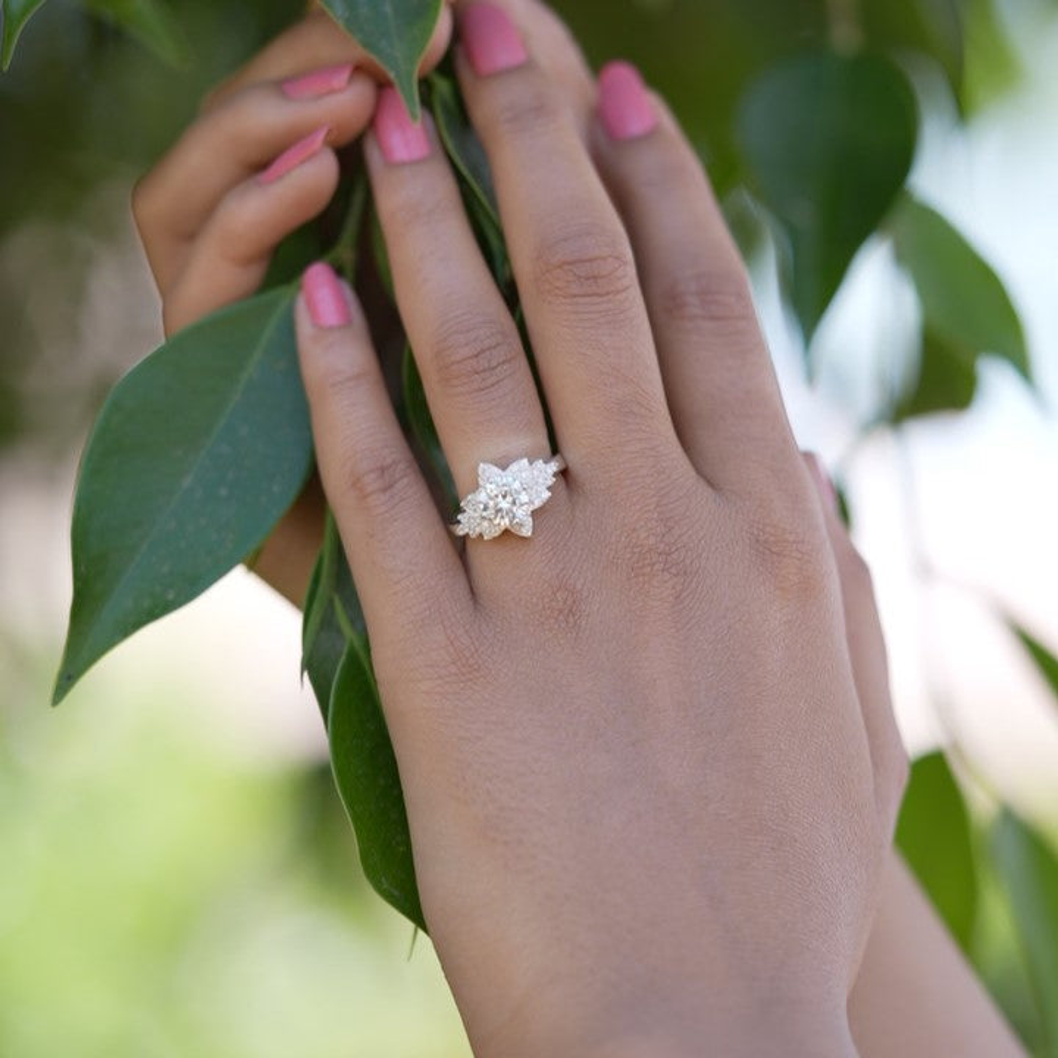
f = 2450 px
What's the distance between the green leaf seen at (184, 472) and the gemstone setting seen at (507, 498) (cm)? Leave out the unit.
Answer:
5
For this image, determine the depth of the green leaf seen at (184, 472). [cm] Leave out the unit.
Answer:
38
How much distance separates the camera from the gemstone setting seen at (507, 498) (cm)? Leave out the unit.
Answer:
38
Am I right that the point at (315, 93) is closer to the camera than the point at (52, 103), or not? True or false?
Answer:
true
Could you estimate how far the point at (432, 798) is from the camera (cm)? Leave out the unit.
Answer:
37
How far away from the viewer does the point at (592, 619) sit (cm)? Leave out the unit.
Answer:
38
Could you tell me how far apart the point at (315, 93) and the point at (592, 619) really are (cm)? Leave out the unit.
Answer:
10
